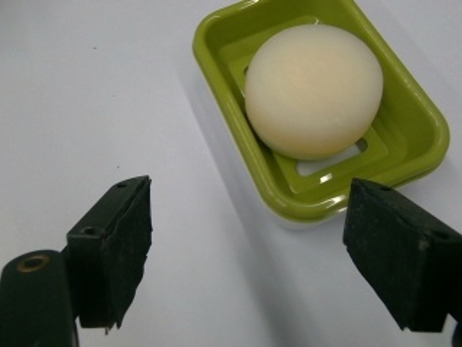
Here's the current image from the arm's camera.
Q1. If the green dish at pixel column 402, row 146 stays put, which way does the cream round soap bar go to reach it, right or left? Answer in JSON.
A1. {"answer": "right"}

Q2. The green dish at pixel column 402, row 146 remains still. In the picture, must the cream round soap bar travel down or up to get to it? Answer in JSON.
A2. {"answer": "down"}

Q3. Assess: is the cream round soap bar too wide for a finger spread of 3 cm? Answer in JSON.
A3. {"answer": true}

